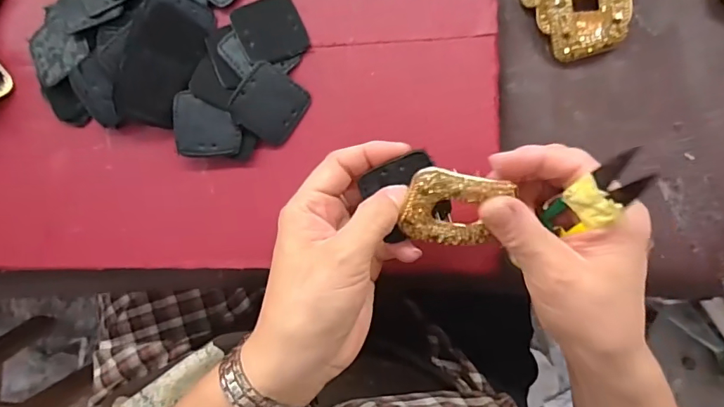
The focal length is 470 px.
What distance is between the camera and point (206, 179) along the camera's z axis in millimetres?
325

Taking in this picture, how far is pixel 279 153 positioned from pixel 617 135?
22.6cm

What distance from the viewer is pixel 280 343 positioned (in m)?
0.229

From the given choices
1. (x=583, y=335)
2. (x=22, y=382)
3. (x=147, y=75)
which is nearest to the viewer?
(x=583, y=335)

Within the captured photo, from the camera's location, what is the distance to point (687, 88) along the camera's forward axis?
306 mm

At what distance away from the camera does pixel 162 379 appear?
0.382m

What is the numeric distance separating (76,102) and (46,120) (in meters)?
0.034

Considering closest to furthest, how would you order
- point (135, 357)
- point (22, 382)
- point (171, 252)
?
point (171, 252), point (135, 357), point (22, 382)

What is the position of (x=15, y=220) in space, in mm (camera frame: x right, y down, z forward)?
(-250, 12, 342)

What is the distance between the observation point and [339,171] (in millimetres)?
262

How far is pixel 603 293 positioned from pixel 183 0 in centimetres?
30.8

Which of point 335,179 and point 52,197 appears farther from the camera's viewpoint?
point 52,197

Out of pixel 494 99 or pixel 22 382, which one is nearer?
pixel 494 99

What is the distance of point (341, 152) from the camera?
262 mm

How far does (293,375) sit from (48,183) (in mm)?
239

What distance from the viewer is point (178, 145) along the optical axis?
316 millimetres

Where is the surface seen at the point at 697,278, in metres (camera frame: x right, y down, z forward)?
(0.220, 0.049, 0.311)

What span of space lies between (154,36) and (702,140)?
0.357 metres

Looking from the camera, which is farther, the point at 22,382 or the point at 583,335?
the point at 22,382

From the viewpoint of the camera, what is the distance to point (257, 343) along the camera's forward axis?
0.240m

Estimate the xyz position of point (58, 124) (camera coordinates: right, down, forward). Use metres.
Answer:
(-0.217, -0.056, 0.338)

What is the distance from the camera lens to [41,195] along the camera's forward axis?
341 mm

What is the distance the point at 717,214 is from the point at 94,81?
0.410m
